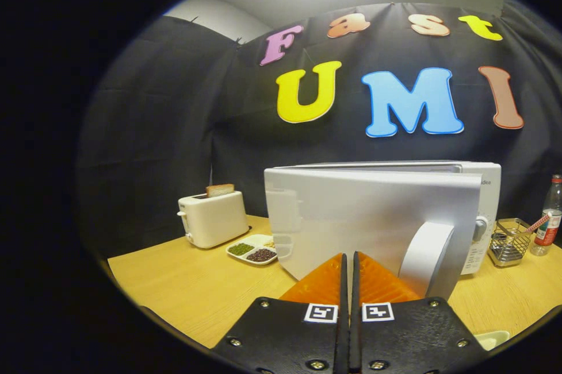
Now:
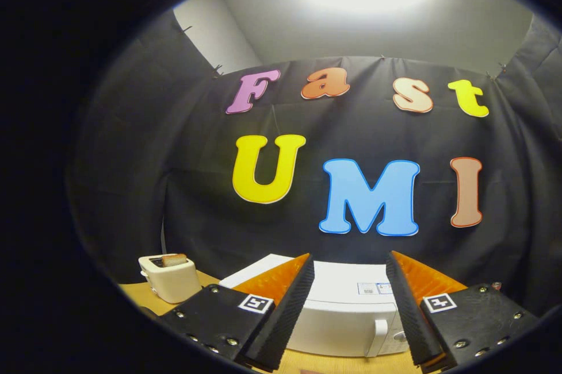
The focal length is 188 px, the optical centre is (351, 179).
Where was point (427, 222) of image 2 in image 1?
[470, 120]
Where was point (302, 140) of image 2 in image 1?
[338, 64]
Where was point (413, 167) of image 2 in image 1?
[445, 72]
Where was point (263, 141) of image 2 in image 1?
[302, 73]
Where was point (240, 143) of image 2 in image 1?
[280, 80]
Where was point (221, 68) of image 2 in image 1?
[242, 39]
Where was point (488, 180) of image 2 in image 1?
[519, 89]
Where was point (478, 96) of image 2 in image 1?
[488, 27]
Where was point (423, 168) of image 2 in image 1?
[454, 73]
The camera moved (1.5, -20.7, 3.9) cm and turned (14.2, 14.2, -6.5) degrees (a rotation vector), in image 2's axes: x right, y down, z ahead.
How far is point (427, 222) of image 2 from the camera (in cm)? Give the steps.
In image 1: (470, 120)
Lens distortion: too large to triangulate
Depth ≈ 58.4 cm
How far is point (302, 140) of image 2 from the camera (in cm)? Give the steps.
In image 1: (338, 64)
Lens distortion: too large to triangulate
Depth ≈ 67.7 cm
